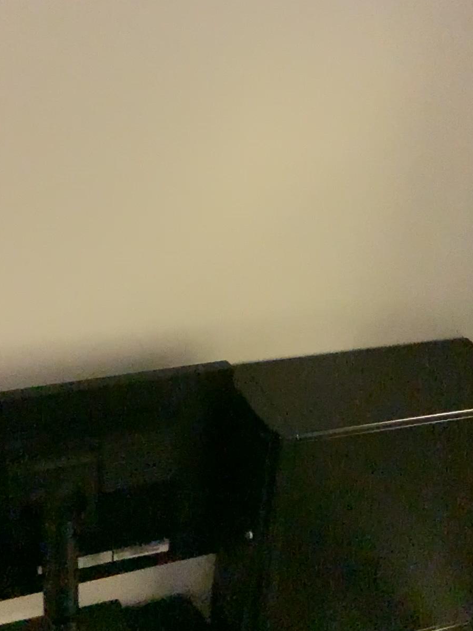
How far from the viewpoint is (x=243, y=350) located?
1351 mm

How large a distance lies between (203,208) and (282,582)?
25.8 inches

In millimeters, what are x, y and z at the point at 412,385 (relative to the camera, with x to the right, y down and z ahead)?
(302, 120, 1448)

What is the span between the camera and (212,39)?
111 centimetres

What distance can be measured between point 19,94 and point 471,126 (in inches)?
27.4

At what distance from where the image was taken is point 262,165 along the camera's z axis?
1.22m

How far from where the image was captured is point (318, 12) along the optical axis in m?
1.14

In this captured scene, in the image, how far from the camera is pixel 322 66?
1178 millimetres

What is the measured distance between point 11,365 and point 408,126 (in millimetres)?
695

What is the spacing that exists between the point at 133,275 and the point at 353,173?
1.21 feet

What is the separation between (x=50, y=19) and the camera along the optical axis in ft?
3.36

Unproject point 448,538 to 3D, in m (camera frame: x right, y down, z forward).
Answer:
(0.38, 0.41, 1.55)

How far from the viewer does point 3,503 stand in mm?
1174

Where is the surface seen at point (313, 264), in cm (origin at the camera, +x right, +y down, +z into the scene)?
(12, -8, 132)

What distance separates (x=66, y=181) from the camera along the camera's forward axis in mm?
1125

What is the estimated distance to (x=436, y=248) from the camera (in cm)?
140
